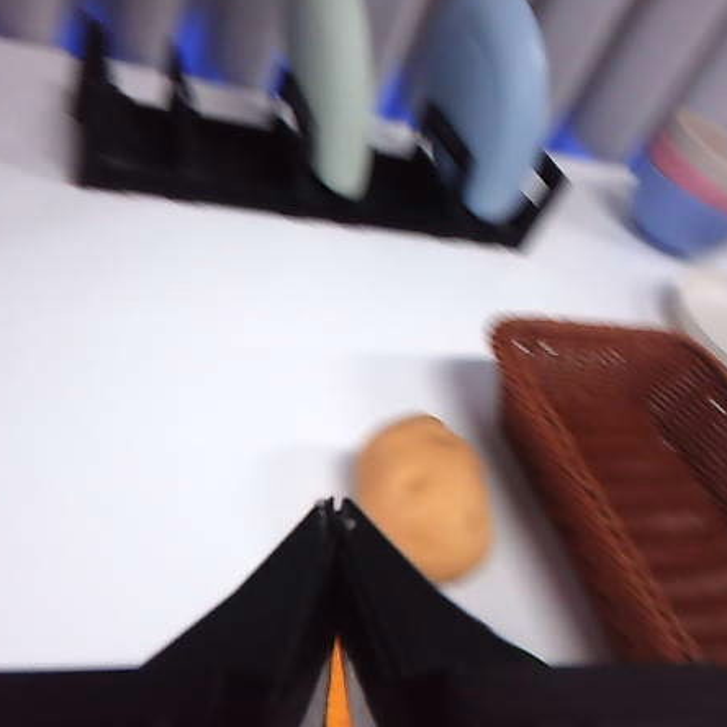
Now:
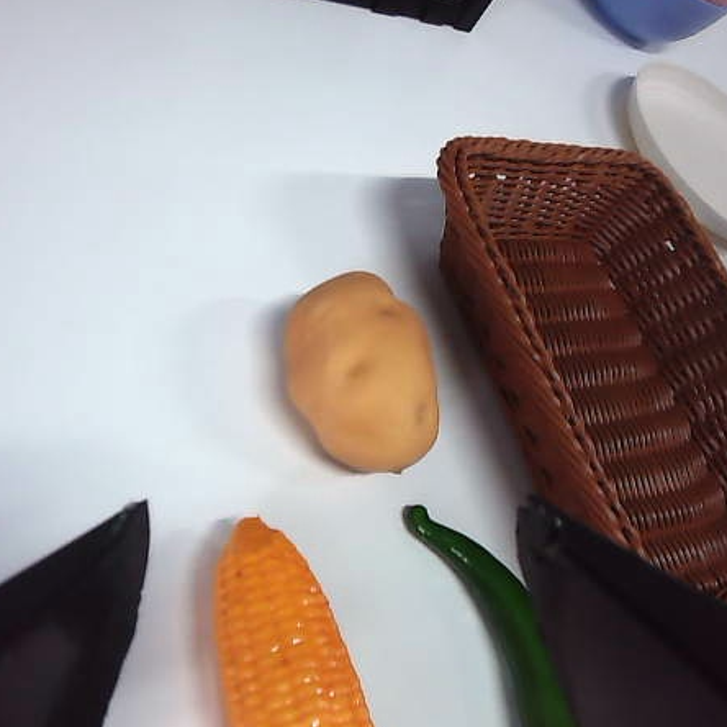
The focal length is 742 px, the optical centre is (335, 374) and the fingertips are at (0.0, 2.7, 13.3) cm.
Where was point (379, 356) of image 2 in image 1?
[433, 474]
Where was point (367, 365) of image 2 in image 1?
[423, 482]
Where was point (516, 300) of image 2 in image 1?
[567, 446]
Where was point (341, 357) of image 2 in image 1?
[401, 476]
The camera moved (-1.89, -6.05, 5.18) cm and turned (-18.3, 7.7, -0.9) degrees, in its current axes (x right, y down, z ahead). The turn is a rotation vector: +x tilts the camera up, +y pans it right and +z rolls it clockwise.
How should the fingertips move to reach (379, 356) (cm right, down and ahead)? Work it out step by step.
Match in image 1: (433, 474)
Lens distortion: small
Corrected for the turn = (433, 474) rotated by (18.3, -7.7, 0.9) degrees = (333, 235)
Disparity in y = 235 - 356 = -121 px
Pixels from centre = 235 - 374 = -139 px
Depth = (focal length * move down - pixels from centre * move ahead) / disparity = (742 * (-6.05) - (-139) * 5.18) / (-121) = (-4489.1 - (-720.02)) / (-121) = -3769.08 / (-121) = 31.1 cm
Right of the camera = (x - centre x) * depth / focal length = (379 - 335) * 31.1 / 742 = 1.8 cm
Down from the camera = (y - centre y) * depth / focal length = (356 - 374) * 31.1 / 742 = -0.8 cm
From the fingertips = (right, down, depth) - fingertips = (1.8, -0.8, 31.1) - (0.0, 2.7, 13.3) = (1.8, -3.5, 17.8) cm
If I closed now, would that point be between the fingertips? no
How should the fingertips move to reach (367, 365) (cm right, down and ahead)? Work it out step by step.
Match in image 1: (423, 482)
Lens distortion: small
Corrected for the turn = (423, 482) rotated by (18.3, -7.7, 0.9) degrees = (322, 243)
Disparity in y = 243 - 365 = -122 px
Pixels from centre = 243 - 374 = -131 px
Depth = (focal length * move down - pixels from centre * move ahead) / disparity = (742 * (-6.05) - (-131) * 5.18) / (-122) = (-4489.1 - (-678.58)) / (-122) = -3810.52 / (-122) = 31.2 cm
Right of the camera = (x - centre x) * depth / focal length = (367 - 335) * 31.2 / 742 = 1.3 cm
Down from the camera = (y - centre y) * depth / focal length = (365 - 374) * 31.2 / 742 = -0.4 cm
From the fingertips = (right, down, depth) - fingertips = (1.3, -0.4, 31.2) - (0.0, 2.7, 13.3) = (1.3, -3.1, 17.9) cm
If I closed now, would that point be between the fingertips? no
